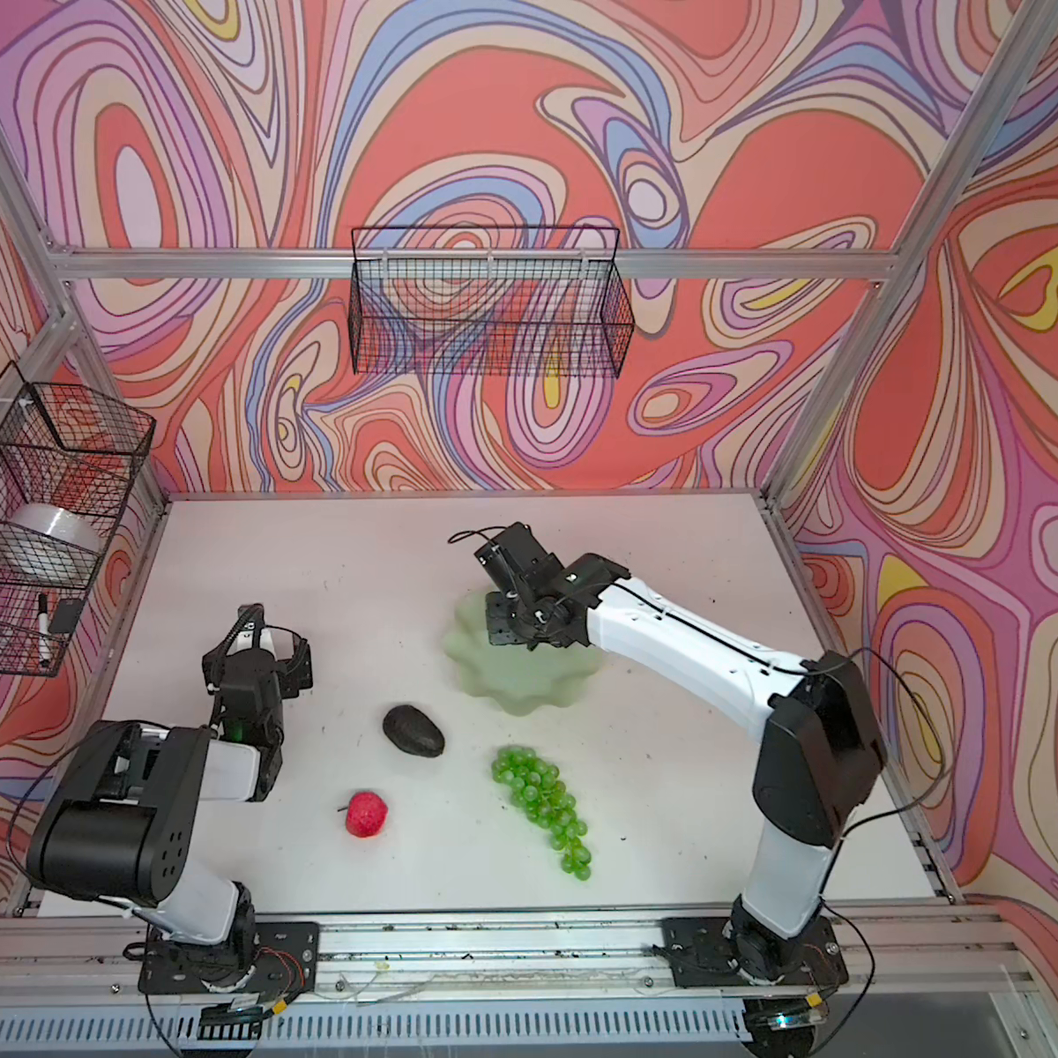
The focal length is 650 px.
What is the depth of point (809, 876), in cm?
56.3
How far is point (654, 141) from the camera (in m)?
0.838
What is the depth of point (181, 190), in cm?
86.2
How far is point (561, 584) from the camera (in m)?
0.626
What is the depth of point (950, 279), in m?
0.854
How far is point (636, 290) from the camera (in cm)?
98.7
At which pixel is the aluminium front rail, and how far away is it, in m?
(18, 954), 0.759 m
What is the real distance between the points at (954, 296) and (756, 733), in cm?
73.2
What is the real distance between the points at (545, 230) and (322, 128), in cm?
32.5
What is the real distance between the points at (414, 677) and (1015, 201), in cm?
96.5
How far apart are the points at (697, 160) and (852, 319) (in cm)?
37.7
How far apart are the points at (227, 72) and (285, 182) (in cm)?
13.0
